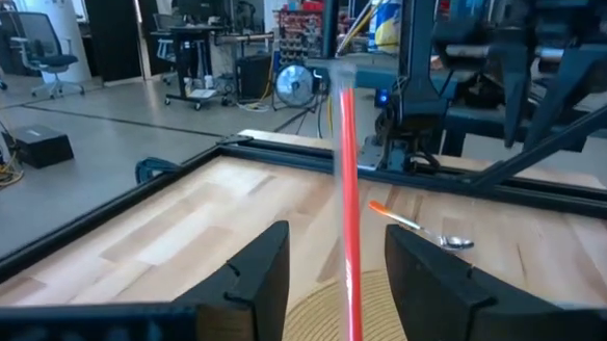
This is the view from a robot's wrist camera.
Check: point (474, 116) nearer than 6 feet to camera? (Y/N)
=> Y
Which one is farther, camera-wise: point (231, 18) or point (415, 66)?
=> point (231, 18)
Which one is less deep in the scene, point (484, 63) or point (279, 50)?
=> point (484, 63)
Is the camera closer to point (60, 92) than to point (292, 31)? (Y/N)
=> N
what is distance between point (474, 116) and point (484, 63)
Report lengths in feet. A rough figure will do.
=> 2 feet
